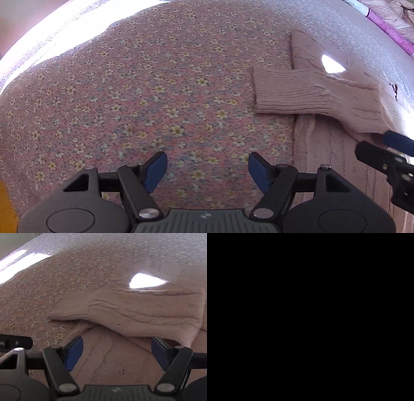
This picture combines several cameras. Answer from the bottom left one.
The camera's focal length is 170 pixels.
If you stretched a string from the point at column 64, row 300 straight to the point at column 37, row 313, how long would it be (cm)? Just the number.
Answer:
5.7
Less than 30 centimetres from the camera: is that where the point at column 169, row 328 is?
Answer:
Yep.
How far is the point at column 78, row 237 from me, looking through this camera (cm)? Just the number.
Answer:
53.9
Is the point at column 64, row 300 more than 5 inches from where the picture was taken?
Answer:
Yep.
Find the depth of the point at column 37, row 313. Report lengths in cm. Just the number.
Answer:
29.0
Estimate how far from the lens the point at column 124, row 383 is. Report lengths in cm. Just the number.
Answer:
18.3
